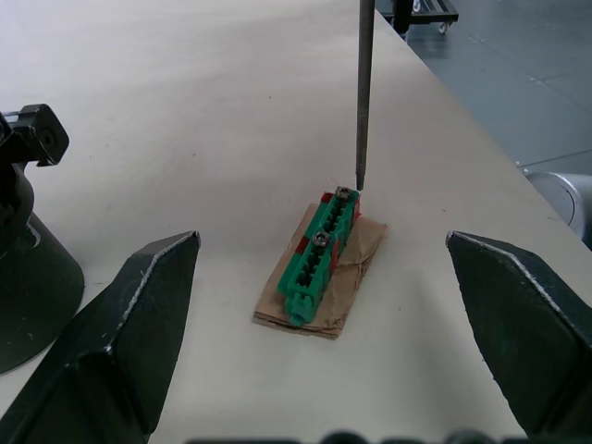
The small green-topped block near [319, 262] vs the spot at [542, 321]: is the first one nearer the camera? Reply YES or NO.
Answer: NO
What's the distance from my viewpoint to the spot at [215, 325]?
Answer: That's 11.1 centimetres.
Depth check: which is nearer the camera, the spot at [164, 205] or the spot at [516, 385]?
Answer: The spot at [516, 385], I think.
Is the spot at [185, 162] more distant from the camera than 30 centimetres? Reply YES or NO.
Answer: NO
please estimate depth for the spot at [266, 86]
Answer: Roughly 21.2 centimetres from the viewpoint.
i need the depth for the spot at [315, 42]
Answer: It's about 25.2 centimetres away.
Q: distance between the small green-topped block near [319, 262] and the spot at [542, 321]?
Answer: Straight line: 5.8 centimetres.
